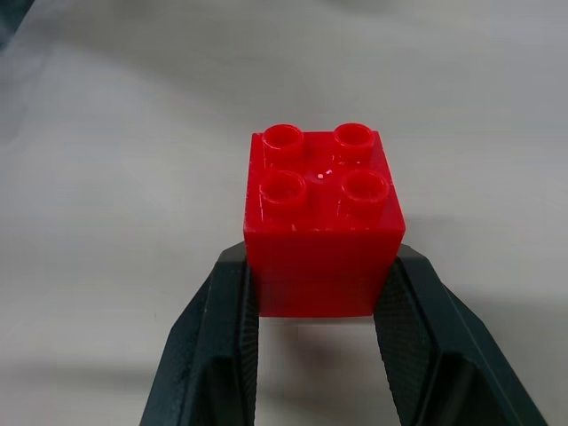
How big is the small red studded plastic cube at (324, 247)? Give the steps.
True size ≈ 4.5 cm
Opposite edges: (324, 131), (324, 316)
Apparent size = 316 − 131 = 185 px
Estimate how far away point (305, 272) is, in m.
0.077
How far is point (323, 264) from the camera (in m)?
0.075
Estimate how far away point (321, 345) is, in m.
0.092
